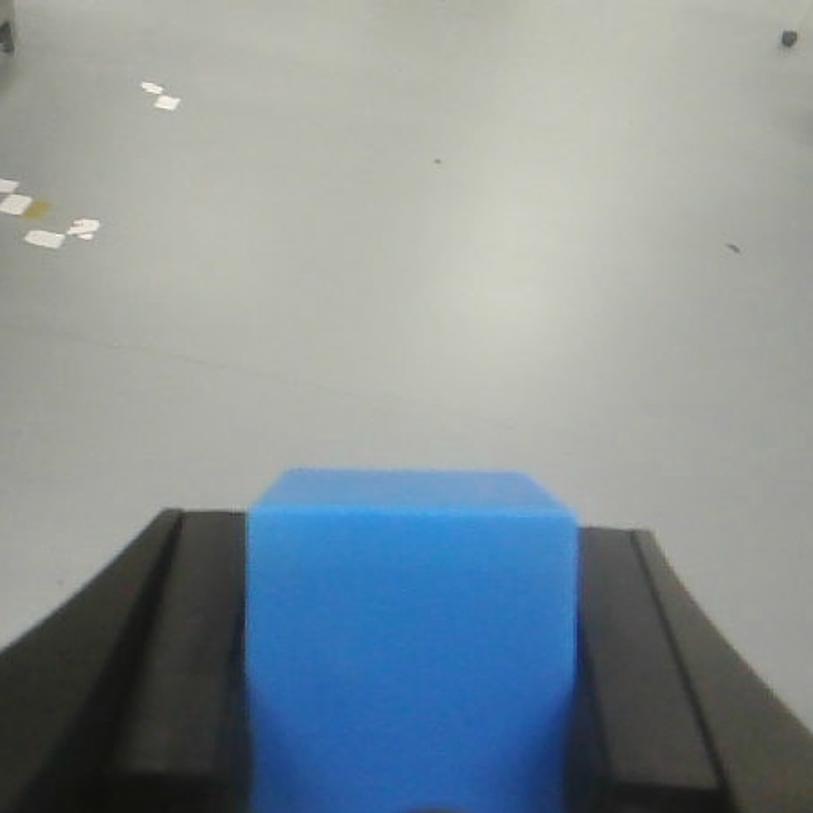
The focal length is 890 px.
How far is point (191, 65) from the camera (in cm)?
232.7
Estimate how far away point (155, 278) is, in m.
1.674
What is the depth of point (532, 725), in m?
0.109
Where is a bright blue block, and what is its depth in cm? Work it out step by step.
Pixel: (411, 595)
Opposite edges: (409, 809), (412, 472)
Size in pixels = sqrt((412 - 409)**2 + (809 - 472)**2) = 337 px
Real size ~ 4.1 cm
Depth = focal length * real size / size in pixels = 890 * 4.1 / 337 = 10.8 cm
